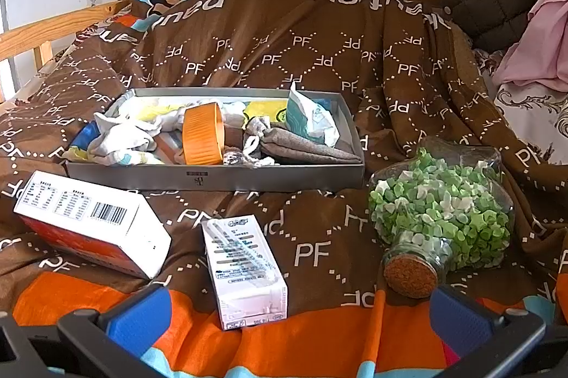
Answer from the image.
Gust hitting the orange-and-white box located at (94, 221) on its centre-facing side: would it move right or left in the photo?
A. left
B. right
A.

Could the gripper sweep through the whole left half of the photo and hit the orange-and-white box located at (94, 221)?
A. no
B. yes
B.

